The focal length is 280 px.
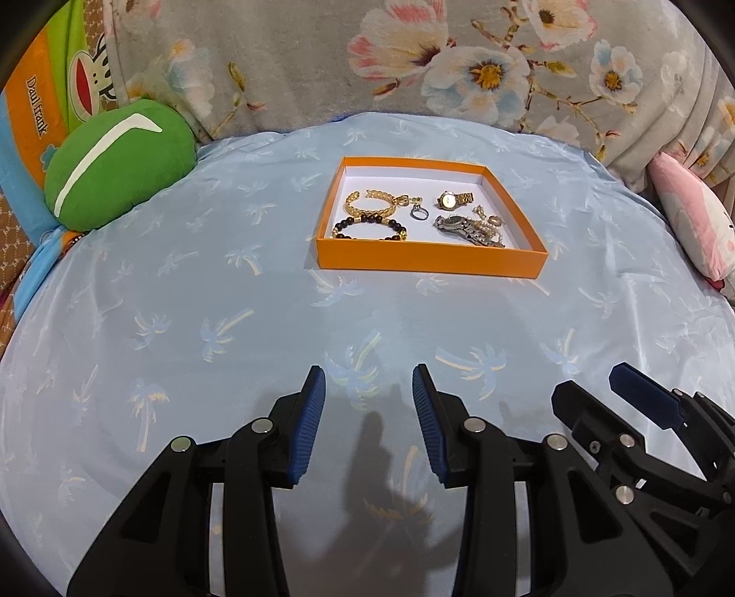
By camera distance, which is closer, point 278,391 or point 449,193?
point 278,391

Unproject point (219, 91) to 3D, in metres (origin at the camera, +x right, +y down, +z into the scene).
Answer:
(-0.292, -0.409, 0.388)

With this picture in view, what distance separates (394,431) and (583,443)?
102 mm

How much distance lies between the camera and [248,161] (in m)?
0.395

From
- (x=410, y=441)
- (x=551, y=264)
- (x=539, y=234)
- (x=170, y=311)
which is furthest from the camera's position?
(x=539, y=234)

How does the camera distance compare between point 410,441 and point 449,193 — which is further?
point 449,193

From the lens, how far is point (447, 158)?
401mm

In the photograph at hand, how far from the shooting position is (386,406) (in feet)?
0.521

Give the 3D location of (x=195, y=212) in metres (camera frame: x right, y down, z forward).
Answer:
(-0.234, -0.117, 0.321)

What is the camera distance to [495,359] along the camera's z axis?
180mm

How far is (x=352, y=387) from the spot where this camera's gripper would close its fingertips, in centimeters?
4.3

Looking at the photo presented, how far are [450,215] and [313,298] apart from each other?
0.188 meters

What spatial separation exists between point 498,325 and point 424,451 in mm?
112

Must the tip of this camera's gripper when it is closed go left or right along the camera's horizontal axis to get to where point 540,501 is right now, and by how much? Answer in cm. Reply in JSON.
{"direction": "right", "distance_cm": 4.7}

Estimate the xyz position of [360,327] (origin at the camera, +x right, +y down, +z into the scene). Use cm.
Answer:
(-0.5, 2.1, 19.9)

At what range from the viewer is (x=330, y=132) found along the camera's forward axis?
0.447 metres

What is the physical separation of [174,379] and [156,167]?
446mm

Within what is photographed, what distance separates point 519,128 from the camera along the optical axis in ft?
1.524

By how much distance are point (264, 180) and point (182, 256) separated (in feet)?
0.582

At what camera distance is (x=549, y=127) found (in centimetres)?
44.0

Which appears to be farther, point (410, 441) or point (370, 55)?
point (370, 55)

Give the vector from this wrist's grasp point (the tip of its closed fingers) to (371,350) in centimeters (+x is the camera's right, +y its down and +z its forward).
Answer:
(0.3, 0.0, 5.5)

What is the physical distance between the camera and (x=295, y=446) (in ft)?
0.237

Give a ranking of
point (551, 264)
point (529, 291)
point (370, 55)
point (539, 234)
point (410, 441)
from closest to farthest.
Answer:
point (410, 441) < point (529, 291) < point (551, 264) < point (539, 234) < point (370, 55)

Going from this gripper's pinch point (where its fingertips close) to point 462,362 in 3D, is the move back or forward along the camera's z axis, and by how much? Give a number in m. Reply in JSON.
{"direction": "forward", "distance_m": 0.048}

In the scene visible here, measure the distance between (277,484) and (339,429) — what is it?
0.087m

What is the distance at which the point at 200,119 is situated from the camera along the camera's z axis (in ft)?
1.401
